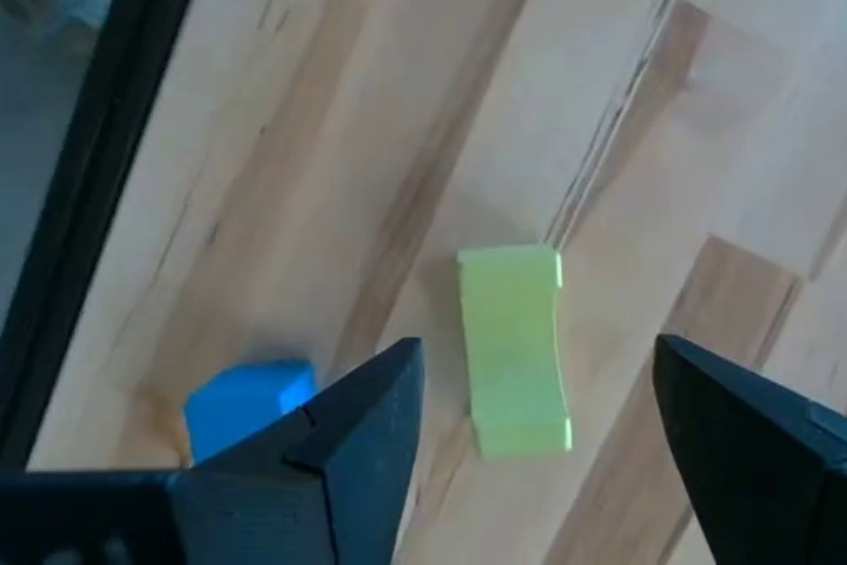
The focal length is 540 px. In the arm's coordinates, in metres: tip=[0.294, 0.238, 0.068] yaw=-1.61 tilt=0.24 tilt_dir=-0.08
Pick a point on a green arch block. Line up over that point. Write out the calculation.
Green arch block: at (513, 351)
Where the gripper would land: (526, 307)
Error right in the picture: about -0.003 m
Error up in the picture: about -0.013 m
Picture right, in the arm's axes = (cos(yaw), sin(yaw)) = (cos(-1.61), sin(-1.61)) = (-0.039, -0.999)
Picture up, in the arm's axes = (-sin(yaw), cos(yaw)) = (0.999, -0.039)
Move = error right * picture right + error up * picture up = -0.003 * (-0.039, -0.999) + (-0.013) * (0.999, -0.039) = (-0.013, 0.004) m
Goal = tip + move = (0.294, 0.238) + (-0.013, 0.004) = (0.281, 0.242) m
Length of the move = sqrt((-0.013)^2 + 0.004^2) = 0.014 m
Lined up before the move (within 0.02 m)? 0.014 < 0.02, so yes
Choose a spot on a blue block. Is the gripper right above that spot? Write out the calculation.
Blue block: at (249, 413)
Where the gripper would land: (526, 307)
Error right in the picture: about -0.081 m
Error up in the picture: about -0.030 m
Picture right, in the arm's axes = (cos(yaw), sin(yaw)) = (cos(-1.61), sin(-1.61)) = (-0.039, -0.999)
Picture up, in the arm's axes = (-sin(yaw), cos(yaw)) = (0.999, -0.039)
Move = error right * picture right + error up * picture up = -0.081 * (-0.039, -0.999) + (-0.030) * (0.999, -0.039) = (-0.027, 0.082) m
Goal = tip + move = (0.294, 0.238) + (-0.027, 0.082) = (0.267, 0.320) m
Length of the move = sqrt((-0.027)^2 + 0.082^2) = 0.086 m
Lined up (within 0.02 m)? 0.086 >= 0.02, so no
